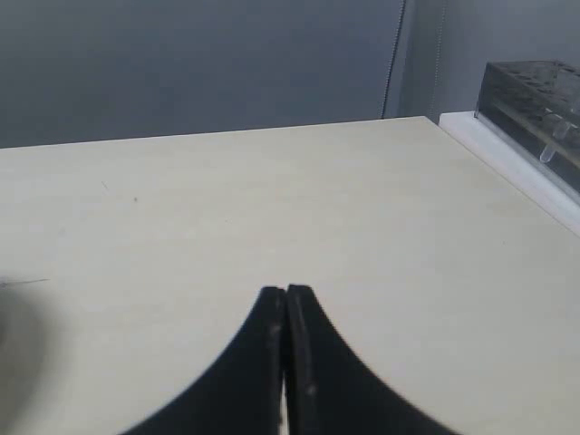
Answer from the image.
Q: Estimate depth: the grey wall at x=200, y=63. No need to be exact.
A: I'd estimate 88 cm.
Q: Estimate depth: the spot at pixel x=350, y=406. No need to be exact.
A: I'd estimate 7 cm.
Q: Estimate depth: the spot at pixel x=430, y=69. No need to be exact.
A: I'd estimate 99 cm.
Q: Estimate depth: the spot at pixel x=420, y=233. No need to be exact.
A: I'd estimate 46 cm.
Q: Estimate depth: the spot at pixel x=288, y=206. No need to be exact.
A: I'd estimate 51 cm.
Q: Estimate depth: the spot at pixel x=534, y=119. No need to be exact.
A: I'd estimate 56 cm.
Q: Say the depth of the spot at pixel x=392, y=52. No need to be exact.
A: About 96 cm from the camera.
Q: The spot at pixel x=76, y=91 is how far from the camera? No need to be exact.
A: Close to 86 cm.
